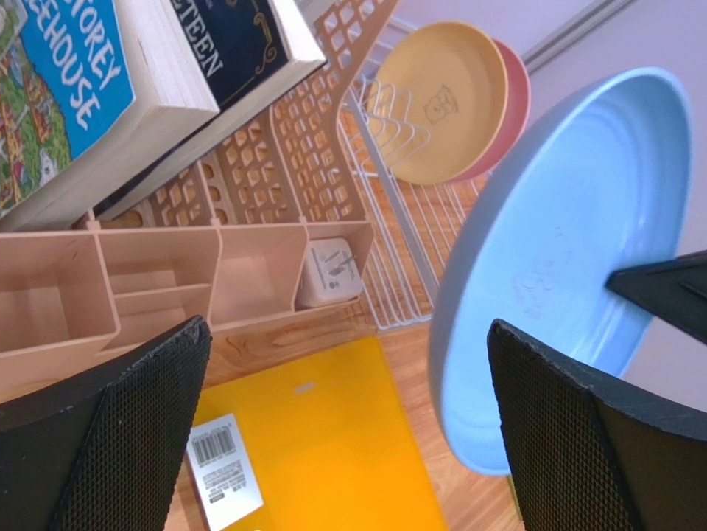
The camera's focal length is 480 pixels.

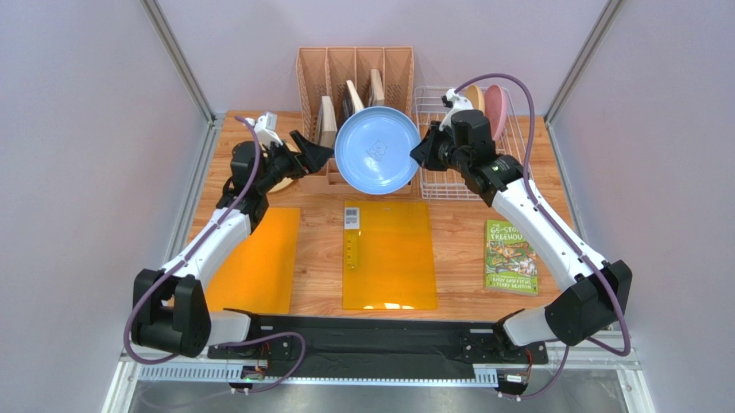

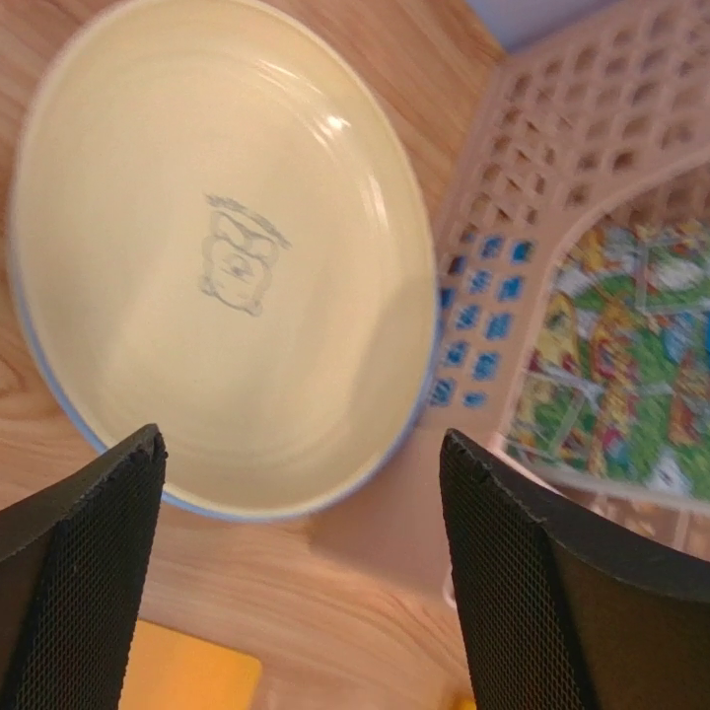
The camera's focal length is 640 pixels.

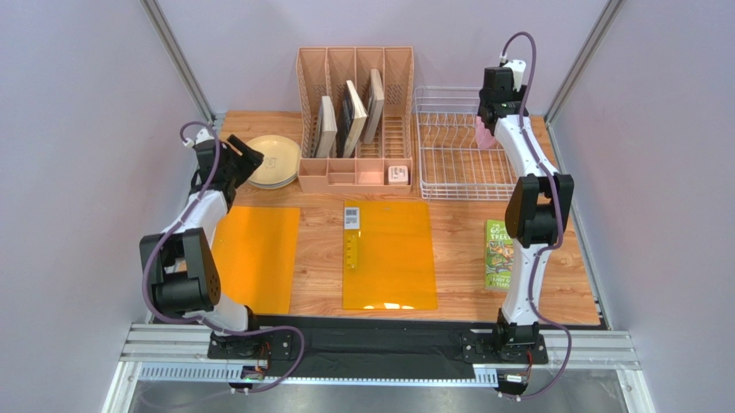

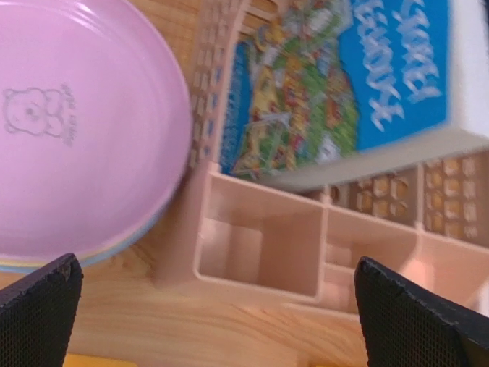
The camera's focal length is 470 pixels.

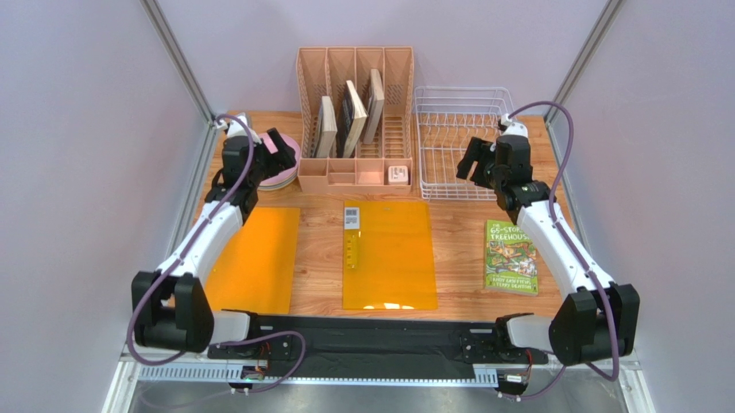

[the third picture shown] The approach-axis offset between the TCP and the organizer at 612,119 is 20.2cm.
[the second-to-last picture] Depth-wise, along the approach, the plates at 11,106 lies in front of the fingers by 16.3cm.
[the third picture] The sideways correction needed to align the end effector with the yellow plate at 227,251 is 3.4cm left.
